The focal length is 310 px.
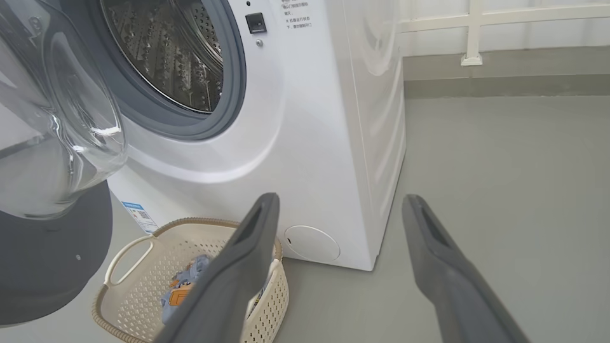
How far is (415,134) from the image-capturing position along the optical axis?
3.095ft

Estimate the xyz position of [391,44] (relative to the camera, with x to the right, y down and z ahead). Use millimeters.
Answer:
(165, -246, 596)

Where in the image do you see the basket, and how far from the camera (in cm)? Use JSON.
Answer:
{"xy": [134, 304], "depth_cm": 58.2}

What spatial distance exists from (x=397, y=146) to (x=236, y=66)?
450 millimetres

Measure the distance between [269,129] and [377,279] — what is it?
0.350 m

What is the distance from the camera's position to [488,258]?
0.556 m

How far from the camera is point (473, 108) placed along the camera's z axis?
99.1cm

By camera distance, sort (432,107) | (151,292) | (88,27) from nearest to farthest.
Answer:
1. (88,27)
2. (151,292)
3. (432,107)

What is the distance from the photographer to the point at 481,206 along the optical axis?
0.661m

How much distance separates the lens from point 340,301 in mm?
567

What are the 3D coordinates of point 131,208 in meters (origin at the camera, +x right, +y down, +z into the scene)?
(-0.405, 0.086, 0.761)

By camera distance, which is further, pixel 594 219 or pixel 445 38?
pixel 445 38

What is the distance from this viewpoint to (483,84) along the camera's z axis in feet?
3.340

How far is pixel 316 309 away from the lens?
568 millimetres

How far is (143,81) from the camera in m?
0.619

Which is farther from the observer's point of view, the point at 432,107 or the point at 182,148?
the point at 432,107

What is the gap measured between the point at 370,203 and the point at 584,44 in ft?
3.872

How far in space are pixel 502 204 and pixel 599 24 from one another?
3.044ft
